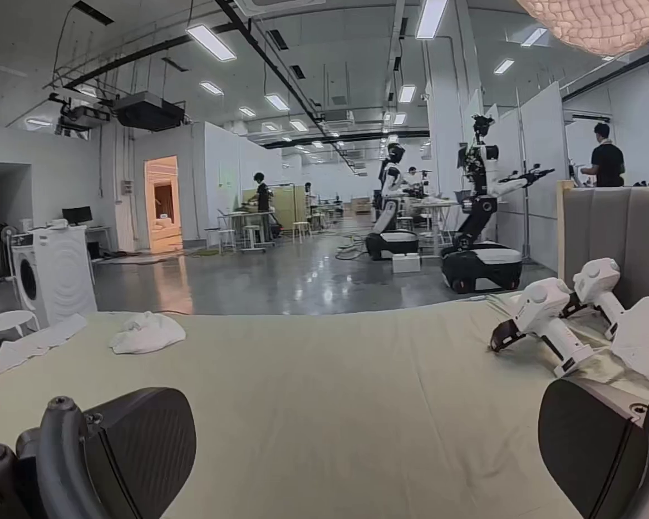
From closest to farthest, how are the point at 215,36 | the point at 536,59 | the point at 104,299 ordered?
the point at 104,299 → the point at 215,36 → the point at 536,59

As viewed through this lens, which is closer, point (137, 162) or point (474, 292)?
point (474, 292)

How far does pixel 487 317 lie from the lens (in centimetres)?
82.8

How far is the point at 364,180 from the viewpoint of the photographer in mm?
7033

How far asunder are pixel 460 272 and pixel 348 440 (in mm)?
2248

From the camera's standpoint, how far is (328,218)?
23.133ft

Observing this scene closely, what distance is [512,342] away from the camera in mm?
613

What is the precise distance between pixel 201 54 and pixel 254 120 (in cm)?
218.3

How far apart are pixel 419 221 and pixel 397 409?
13.605 feet

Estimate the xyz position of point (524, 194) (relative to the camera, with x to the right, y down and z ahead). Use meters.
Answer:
(2.186, -0.689, 2.948)

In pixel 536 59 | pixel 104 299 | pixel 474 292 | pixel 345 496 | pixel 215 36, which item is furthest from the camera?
pixel 536 59

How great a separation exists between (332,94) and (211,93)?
3.130 m

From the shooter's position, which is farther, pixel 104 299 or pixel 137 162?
pixel 137 162

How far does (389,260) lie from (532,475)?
3880 millimetres

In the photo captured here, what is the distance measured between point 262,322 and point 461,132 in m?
5.589

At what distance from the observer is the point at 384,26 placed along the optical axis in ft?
17.757

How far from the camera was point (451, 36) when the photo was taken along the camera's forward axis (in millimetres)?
4843

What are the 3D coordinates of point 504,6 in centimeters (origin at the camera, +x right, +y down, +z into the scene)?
(355.3, -525.0, 435.0)

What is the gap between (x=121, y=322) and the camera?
41.12 inches

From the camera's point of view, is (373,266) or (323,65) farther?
(323,65)

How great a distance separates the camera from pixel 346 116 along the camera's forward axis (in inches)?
285.14

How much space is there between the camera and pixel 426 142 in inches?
260.87

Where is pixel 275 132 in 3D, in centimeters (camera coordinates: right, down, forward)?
(-128.9, -314.8, 747.4)
